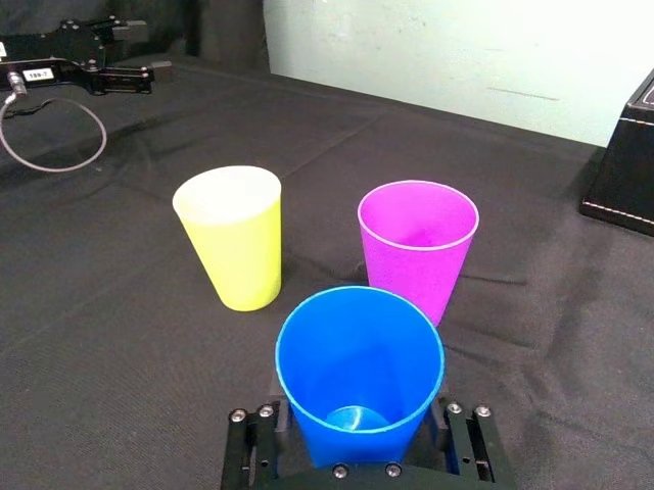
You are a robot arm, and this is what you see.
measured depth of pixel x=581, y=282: 28.4 cm.
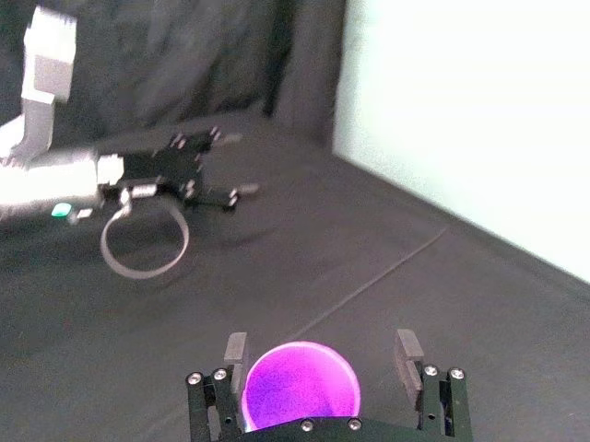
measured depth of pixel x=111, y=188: 34.1 cm.
